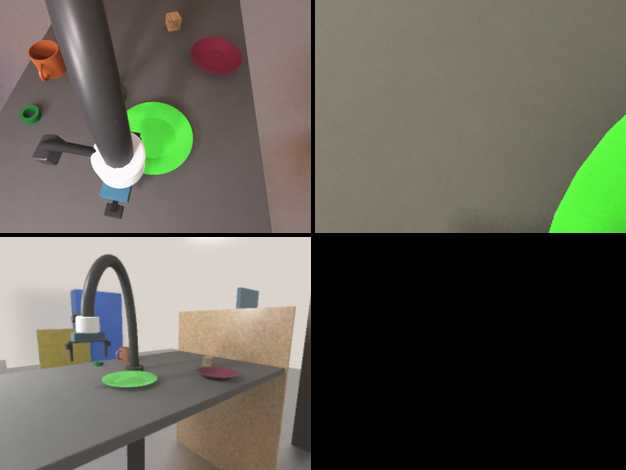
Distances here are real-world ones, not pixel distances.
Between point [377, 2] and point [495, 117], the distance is 6.2 centimetres.
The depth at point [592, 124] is 23.5 centimetres.
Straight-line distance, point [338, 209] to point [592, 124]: 10.5 centimetres.
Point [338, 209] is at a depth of 23.5 centimetres.
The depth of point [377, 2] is 21.7 centimetres.
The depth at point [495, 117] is 23.1 centimetres.
